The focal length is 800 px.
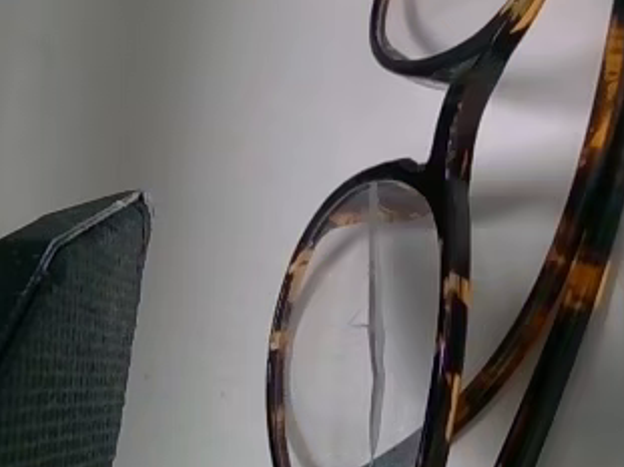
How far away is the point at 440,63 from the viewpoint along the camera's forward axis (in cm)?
10.3

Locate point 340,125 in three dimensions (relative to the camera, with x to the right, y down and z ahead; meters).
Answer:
(0.005, -0.020, 0.141)

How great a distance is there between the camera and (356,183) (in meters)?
0.119

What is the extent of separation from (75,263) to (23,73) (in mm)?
123

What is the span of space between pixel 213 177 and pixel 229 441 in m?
0.048

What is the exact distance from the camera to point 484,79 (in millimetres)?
96

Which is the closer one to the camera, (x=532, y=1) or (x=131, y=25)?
(x=532, y=1)

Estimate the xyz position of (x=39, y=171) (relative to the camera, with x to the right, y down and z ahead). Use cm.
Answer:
(-6.0, -1.4, 17.7)

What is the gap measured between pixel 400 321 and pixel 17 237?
64 mm

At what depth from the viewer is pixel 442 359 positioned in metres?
0.092

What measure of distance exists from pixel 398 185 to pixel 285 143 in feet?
0.133

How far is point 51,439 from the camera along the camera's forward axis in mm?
73

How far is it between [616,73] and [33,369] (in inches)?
3.39

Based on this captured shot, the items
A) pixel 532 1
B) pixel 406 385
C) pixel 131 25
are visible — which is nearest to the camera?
pixel 532 1

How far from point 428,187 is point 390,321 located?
0.032m

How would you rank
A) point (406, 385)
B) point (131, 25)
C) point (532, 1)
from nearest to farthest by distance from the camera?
point (532, 1), point (406, 385), point (131, 25)

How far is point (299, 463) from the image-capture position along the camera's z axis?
0.121m

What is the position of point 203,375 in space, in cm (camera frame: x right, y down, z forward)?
(-1.9, 2.5, 14.4)

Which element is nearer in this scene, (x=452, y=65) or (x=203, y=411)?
(x=452, y=65)

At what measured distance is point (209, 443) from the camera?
5.55 inches

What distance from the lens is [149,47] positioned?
6.62 inches

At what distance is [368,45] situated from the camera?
0.461 ft
